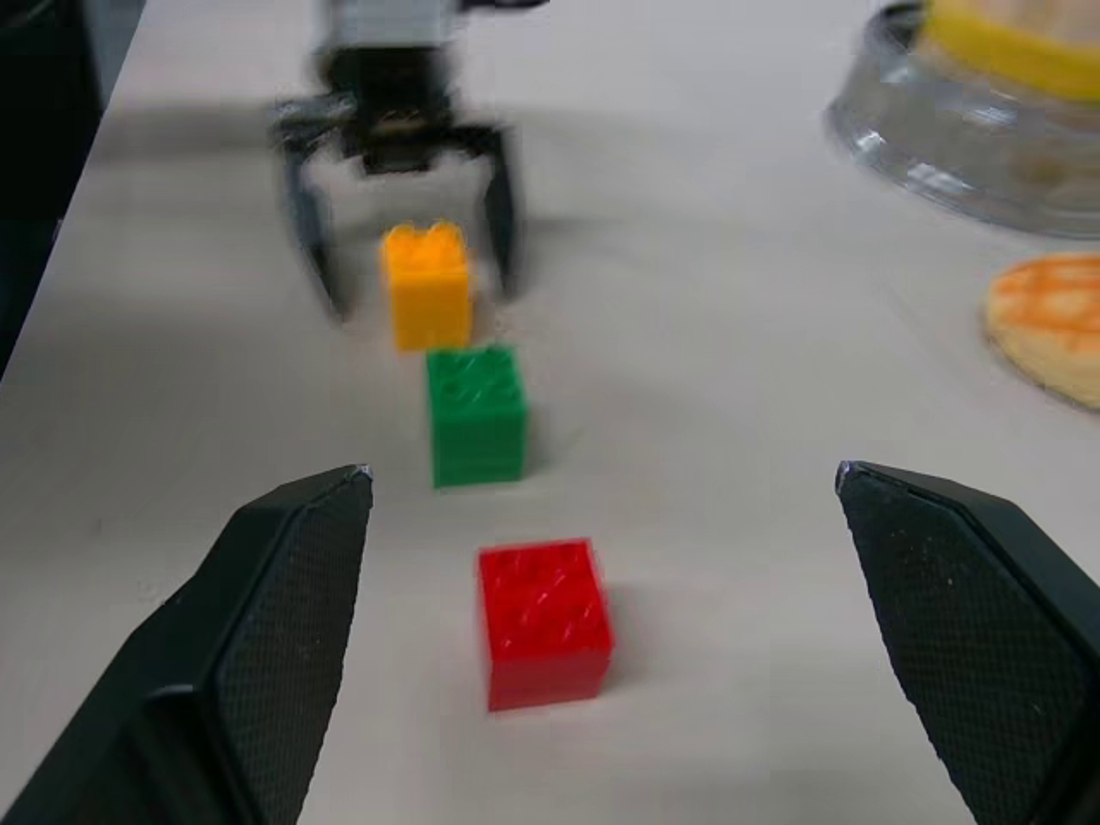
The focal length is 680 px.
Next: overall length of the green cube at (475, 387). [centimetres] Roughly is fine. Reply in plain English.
At its longest, the green cube at (475, 387) measures roughly 4 cm.
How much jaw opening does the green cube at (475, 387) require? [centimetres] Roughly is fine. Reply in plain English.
The green cube at (475, 387) has a width of 3 cm.
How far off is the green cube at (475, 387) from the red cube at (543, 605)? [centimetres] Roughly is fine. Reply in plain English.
The estimated distance from the green cube at (475, 387) to the red cube at (543, 605) is 7 cm.
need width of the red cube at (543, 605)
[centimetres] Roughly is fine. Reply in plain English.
The estimated width of the red cube at (543, 605) is 3 cm.
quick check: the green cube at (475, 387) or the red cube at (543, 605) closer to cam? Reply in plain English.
Looking at the green cube at (475, 387) and the red cube at (543, 605), the camera sits closer to the red cube.
